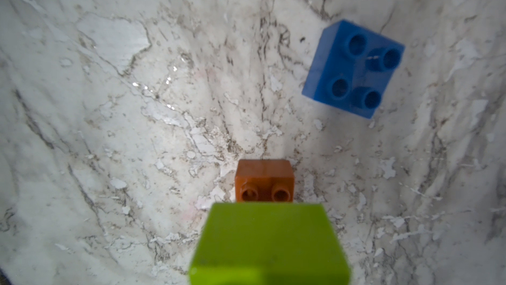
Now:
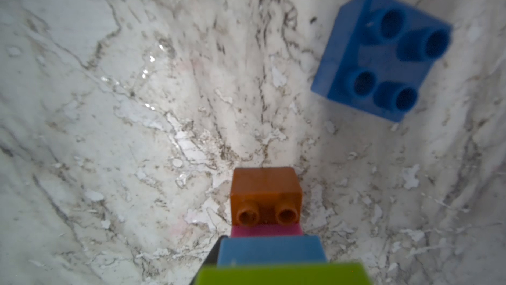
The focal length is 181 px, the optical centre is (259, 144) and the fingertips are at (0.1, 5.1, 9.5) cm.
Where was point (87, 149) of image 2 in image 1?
[116, 143]
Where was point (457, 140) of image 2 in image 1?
[424, 136]
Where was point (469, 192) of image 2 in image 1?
[439, 182]
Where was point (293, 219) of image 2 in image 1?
[286, 199]
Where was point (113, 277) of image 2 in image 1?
[128, 261]
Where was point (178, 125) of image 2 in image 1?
[193, 123]
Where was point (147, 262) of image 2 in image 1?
[159, 246]
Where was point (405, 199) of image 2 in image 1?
[385, 187]
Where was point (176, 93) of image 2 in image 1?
[193, 96]
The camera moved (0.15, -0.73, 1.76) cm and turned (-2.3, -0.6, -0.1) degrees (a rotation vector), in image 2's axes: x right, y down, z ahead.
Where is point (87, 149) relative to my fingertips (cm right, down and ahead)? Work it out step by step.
In image 1: (116, 143)
Lens distortion: small
Without the rotation = (116, 143) rotated by (2.3, 0.6, 0.1) degrees = (119, 136)
Shift in x = 119 - 87 = 32 px
Pixels from centre = 119 - 259 = -140 px
Depth = (focal length · move right - pixels from centre · move ahead) / shift = (181 · 0.15 - (-140) · 1.76) / 32 = (27.15 - (-246.4)) / 32 = 273.55 / 32 = 8.5 cm
Right of the camera = (x - centre x) · depth / focal length = (87 - 259) · 8.5 / 181 = -8.1 cm
Down from the camera = (y - centre y) · depth / focal length = (149 - 144) · 8.5 / 181 = 0.2 cm
Offset = (right, down, depth) - fingertips = (-8.1, 0.2, 8.5) - (0.1, 5.1, 9.5) = (-8.2, -4.9, -1.0) cm
Between the fingers? no
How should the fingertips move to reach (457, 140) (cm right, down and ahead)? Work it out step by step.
In image 1: (424, 136)
Lens distortion: small
Without the rotation = (424, 136) rotated by (2.3, 0.6, 0.1) degrees = (428, 129)
Shift in x = 428 - 457 = -29 px
Pixels from centre = 428 - 259 = 169 px
Depth = (focal length · move right - pixels from centre · move ahead) / shift = (181 · 0.15 - 169 · 1.76) / (-29) = (27.15 - 297.44) / (-29) = -270.29 / (-29) = 9.3 cm
Right of the camera = (x - centre x) · depth / focal length = (457 - 259) · 9.3 / 181 = 10.2 cm
Down from the camera = (y - centre y) · depth / focal length = (140 - 144) · 9.3 / 181 = -0.2 cm
Offset = (right, down, depth) - fingertips = (10.2, -0.2, 9.3) - (0.1, 5.1, 9.5) = (10.1, -5.3, -0.2) cm
Between the fingers? no
